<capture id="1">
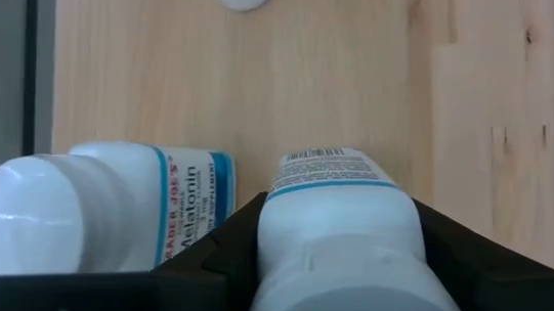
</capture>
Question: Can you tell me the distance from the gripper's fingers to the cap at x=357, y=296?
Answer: 0.055m

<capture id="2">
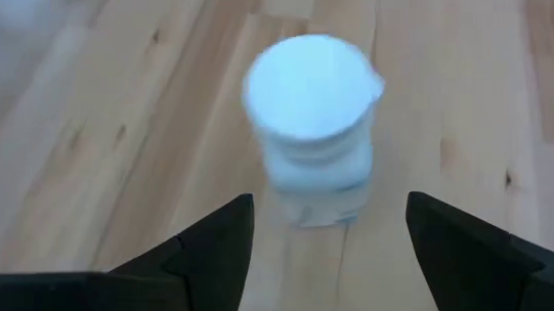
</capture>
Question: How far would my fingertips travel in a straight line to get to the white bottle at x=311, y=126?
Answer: 0.033m

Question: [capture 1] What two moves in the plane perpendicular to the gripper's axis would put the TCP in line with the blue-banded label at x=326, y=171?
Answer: left: 0.003m and up: 0.018m

